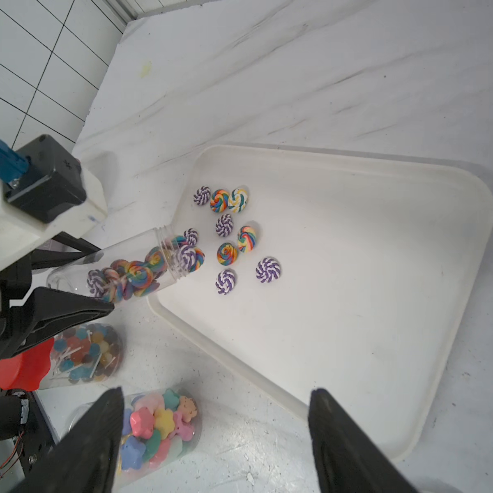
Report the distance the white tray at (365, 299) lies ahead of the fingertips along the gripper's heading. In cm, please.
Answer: 13.0 centimetres.
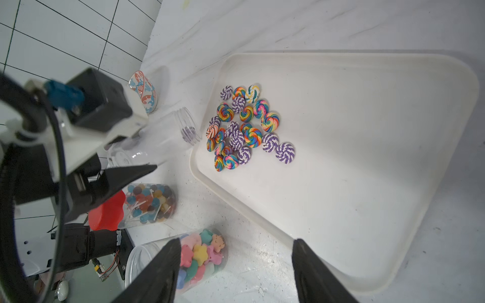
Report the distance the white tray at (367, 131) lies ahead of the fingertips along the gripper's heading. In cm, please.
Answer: 10.9 centimetres.
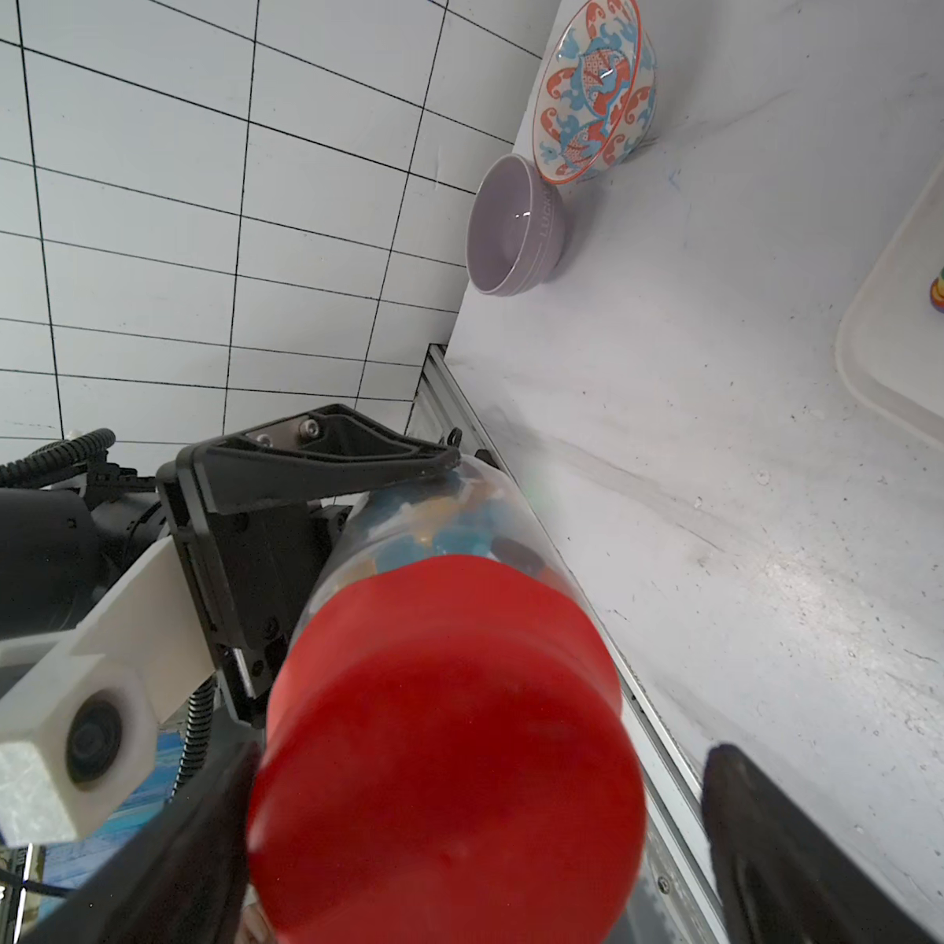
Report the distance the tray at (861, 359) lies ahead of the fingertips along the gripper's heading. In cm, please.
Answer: 21.6 centimetres.
